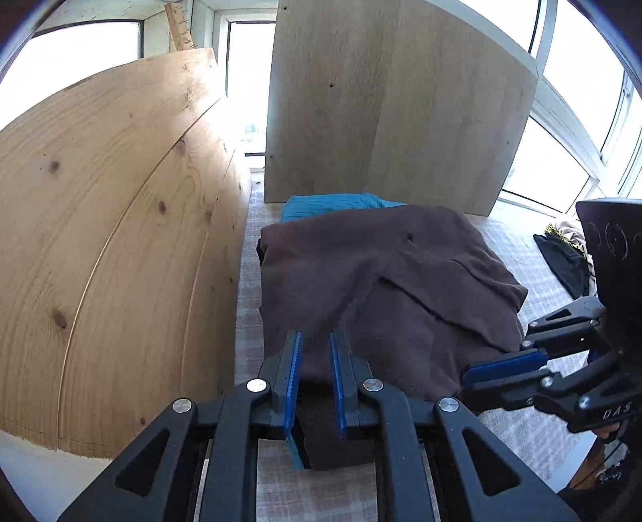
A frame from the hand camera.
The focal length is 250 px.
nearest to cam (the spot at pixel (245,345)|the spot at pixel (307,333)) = spot at pixel (307,333)
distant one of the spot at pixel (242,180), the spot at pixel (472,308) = spot at pixel (242,180)
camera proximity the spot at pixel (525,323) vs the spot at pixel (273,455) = spot at pixel (273,455)
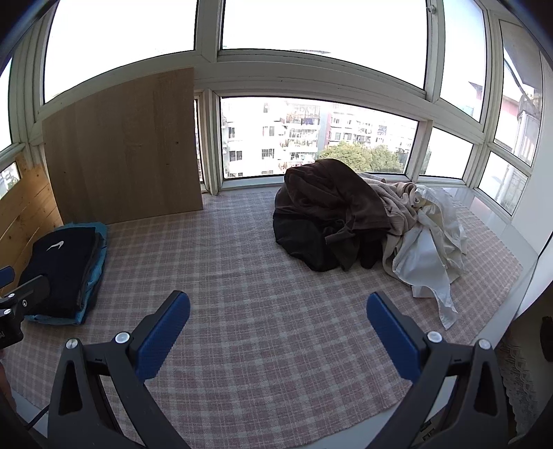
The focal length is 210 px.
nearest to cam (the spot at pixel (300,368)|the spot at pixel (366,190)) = spot at pixel (300,368)
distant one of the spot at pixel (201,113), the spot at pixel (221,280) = spot at pixel (201,113)
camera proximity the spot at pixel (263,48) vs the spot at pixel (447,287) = spot at pixel (447,287)
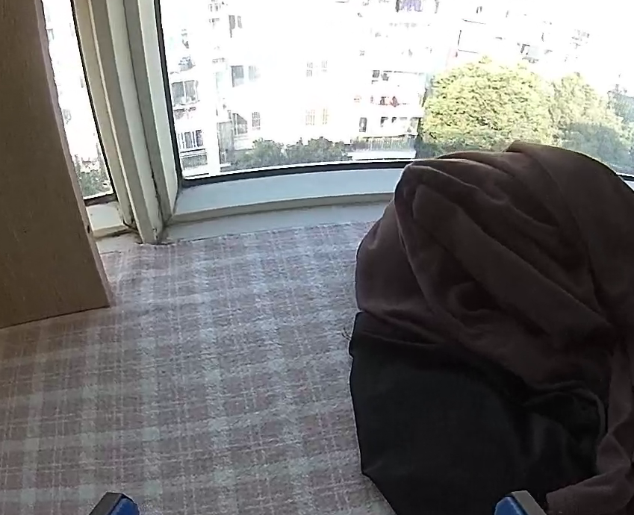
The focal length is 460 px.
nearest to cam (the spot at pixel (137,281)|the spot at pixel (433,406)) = spot at pixel (433,406)
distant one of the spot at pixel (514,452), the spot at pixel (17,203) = spot at pixel (17,203)
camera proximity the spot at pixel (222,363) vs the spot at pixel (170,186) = spot at pixel (222,363)
